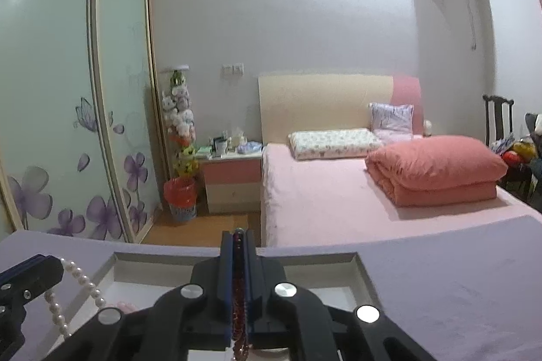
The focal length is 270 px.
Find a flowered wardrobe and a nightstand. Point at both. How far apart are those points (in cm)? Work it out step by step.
Flowered wardrobe: pixel (24, 122), depth: about 82.1 cm
Nightstand: pixel (234, 175), depth: about 197.2 cm
Offset across the image: about 87.8 cm
Depth offset = 197.2 - 82.1 = 115.1 cm
Distance = sqrt(offset across the image^2 + depth offset^2) = sqrt(87.8^2 + 115.1^2) = 144.8 cm
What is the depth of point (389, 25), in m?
1.78
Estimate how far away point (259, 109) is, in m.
2.13
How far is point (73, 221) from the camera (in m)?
1.13
